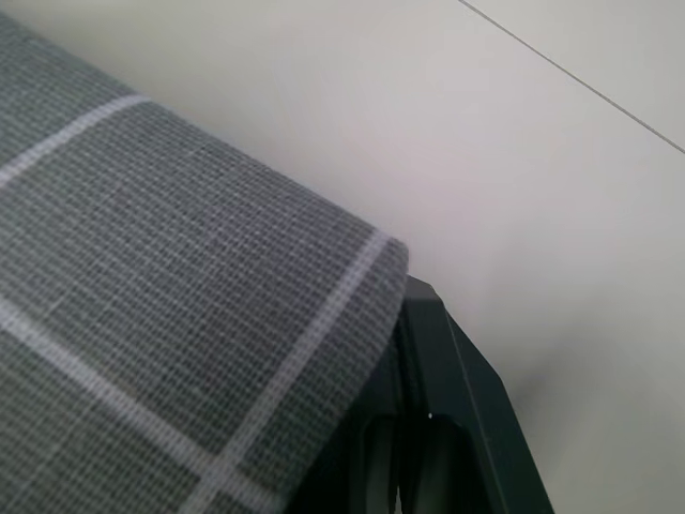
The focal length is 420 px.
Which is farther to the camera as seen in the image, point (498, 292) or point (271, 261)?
point (498, 292)

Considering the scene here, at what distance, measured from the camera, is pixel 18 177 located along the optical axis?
63mm

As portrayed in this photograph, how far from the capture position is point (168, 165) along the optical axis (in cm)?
6.7

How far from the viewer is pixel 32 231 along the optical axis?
0.061 m

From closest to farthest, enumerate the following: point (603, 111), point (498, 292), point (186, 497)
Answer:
1. point (186, 497)
2. point (498, 292)
3. point (603, 111)

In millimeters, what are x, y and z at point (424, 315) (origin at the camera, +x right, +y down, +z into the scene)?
(15, 10, 71)

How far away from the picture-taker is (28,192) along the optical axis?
63 mm

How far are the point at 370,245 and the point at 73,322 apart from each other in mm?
44

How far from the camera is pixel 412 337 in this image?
66mm

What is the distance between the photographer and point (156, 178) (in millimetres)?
66

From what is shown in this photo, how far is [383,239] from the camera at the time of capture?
0.217 ft

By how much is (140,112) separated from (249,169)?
0.071 feet

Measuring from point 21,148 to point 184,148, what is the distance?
0.079 feet

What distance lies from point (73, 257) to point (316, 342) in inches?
1.47

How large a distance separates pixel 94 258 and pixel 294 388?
35 millimetres

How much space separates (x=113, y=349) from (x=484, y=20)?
0.157 meters

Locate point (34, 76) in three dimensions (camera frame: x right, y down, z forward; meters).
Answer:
(-0.051, -0.030, 0.070)

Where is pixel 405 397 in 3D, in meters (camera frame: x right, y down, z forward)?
(0.010, 0.021, 0.061)

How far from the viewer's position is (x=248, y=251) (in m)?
0.063

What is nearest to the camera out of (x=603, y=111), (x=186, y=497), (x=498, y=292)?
(x=186, y=497)

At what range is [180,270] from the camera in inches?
2.43
